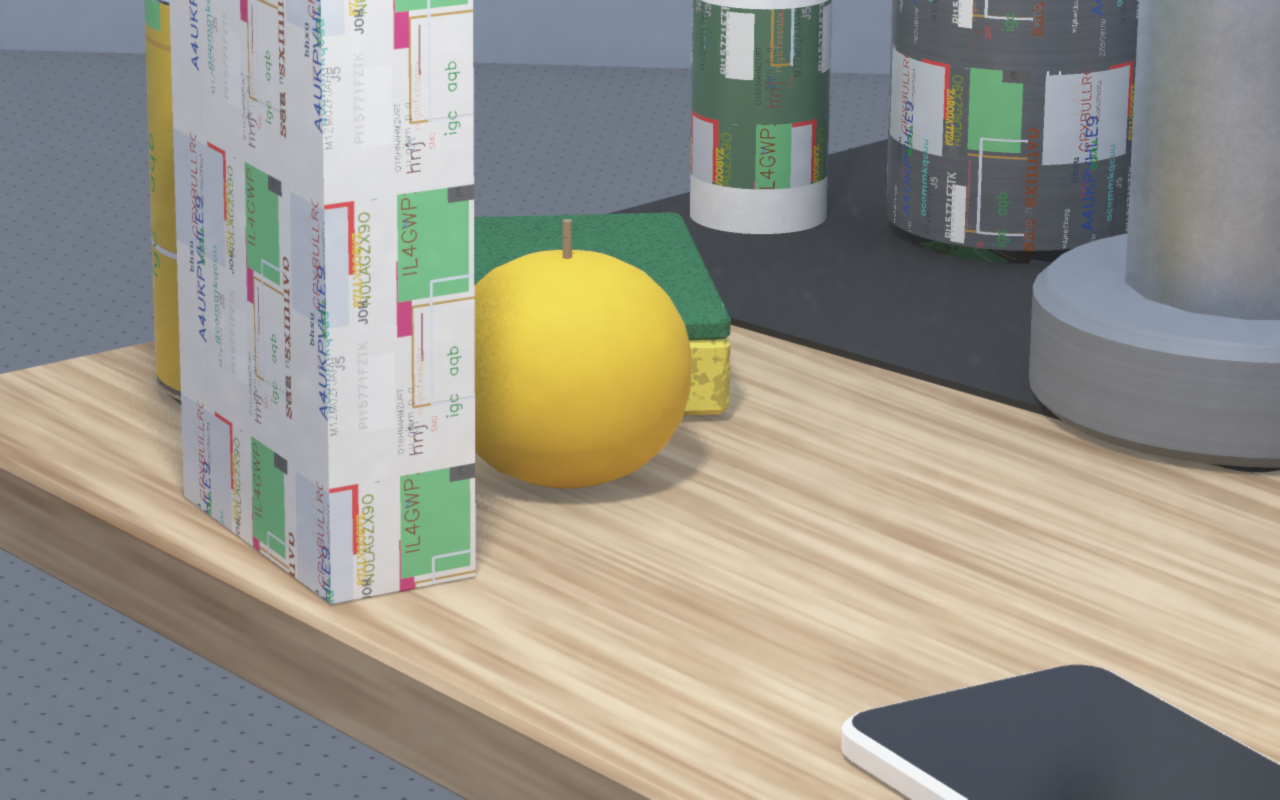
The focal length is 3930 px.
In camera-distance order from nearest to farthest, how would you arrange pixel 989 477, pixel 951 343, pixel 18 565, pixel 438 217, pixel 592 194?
pixel 438 217
pixel 989 477
pixel 951 343
pixel 18 565
pixel 592 194

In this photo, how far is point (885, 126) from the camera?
4.17 meters

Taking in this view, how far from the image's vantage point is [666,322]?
103.1 cm

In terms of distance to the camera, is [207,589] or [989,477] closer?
[207,589]

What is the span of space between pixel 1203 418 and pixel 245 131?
27.5cm

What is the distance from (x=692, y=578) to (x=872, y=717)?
115mm

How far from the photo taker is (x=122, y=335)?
3.44 m

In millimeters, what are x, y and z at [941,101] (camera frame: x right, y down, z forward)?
(95, -94, 1236)

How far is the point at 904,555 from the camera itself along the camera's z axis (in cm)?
100.3

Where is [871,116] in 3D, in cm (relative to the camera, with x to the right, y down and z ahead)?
(24.8, -30.4, 421.3)

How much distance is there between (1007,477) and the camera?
41.77 inches

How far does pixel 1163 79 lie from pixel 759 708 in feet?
0.84

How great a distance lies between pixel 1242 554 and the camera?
1006mm

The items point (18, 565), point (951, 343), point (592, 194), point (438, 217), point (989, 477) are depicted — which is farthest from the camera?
point (592, 194)

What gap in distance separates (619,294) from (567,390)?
0.03 m

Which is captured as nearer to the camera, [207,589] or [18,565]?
[207,589]

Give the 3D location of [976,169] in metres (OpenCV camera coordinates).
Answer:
(0.106, -0.073, 1.235)

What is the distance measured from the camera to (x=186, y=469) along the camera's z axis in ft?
3.39

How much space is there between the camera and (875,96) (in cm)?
429.7

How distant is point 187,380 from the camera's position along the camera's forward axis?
102.4cm

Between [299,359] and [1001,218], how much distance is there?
0.34 meters

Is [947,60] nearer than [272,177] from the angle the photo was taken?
No

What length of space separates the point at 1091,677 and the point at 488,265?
11.68 inches
